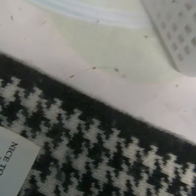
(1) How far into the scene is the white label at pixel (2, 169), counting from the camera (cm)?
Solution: Estimated at 13.6 cm.
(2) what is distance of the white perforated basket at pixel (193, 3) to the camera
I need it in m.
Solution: Around 0.113 m.
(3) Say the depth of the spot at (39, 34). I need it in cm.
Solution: The camera is 16.9 cm from the spot at (39, 34).
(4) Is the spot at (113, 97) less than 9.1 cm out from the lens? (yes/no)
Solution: No
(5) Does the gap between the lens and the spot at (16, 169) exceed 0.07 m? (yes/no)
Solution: Yes
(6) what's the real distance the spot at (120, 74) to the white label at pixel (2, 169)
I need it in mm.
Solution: It's about 123 mm.
